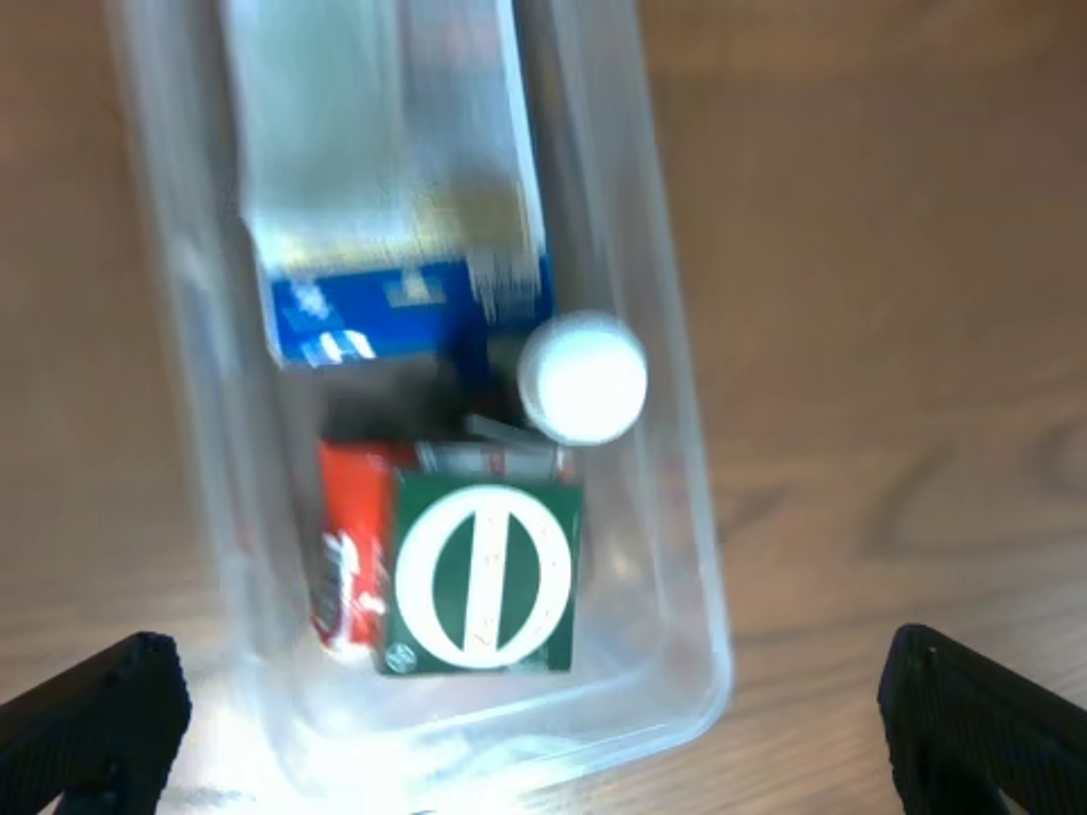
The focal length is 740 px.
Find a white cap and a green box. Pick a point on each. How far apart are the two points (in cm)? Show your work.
White cap: at (583, 361), depth ~ 18.5 cm
Green box: at (488, 533), depth ~ 22.8 cm
Offset in the image plane ~ 5.7 cm
Depth offset = 22.8 - 18.5 = 4.3 cm
Straight-line distance = sqrt(offset in the image plane**2 + depth offset**2) = sqrt(5.7**2 + 4.3**2) = 7.1 cm
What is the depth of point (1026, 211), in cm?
34.3
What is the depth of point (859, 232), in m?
0.325
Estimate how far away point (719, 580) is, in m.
0.312
